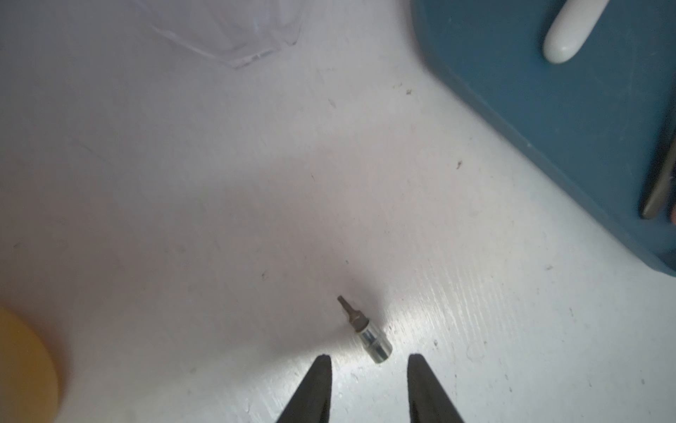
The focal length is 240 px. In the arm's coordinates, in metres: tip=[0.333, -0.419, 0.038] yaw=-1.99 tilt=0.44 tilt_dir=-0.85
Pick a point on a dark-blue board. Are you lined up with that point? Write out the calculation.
Dark-blue board: pixel (585, 113)
Going straight down, the gripper lands at: (341, 329)
Error right in the image ≈ 0.132 m
Error up in the image ≈ 0.100 m
Image right, in the arm's axes = (cos(yaw), sin(yaw)) = (cos(-1.99), sin(-1.99)) = (-0.407, -0.913)
Image up, in the arm's axes = (-sin(yaw), cos(yaw)) = (0.913, -0.407)
Move = error right × image right + error up × image up = 0.132 × (-0.407, -0.913) + 0.100 × (0.913, -0.407) = (0.038, -0.161) m
Target = tip + move = (0.333, -0.419) + (0.038, -0.161) = (0.371, -0.580) m
Length of the move = √(0.038² + (-0.161)²) = 0.165 m
Lined up (within 0.02 m)? 0.165 ≥ 0.02, so no
